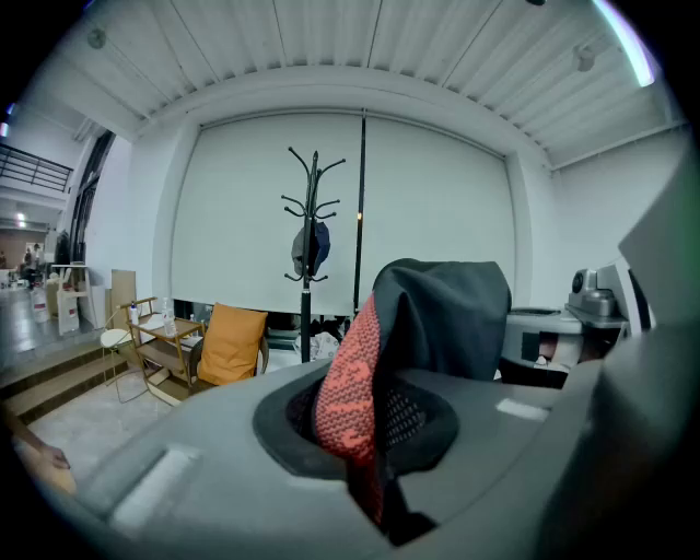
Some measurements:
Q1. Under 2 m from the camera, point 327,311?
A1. Yes.

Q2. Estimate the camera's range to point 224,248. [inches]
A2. 44.9 in.

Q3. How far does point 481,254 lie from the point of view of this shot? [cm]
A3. Looks like 130.4 cm.

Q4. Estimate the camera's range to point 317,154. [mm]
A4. Looks like 803 mm.

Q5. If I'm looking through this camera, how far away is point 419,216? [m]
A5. Depth: 1.244 m.

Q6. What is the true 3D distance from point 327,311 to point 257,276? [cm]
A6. Looks like 60.1 cm.

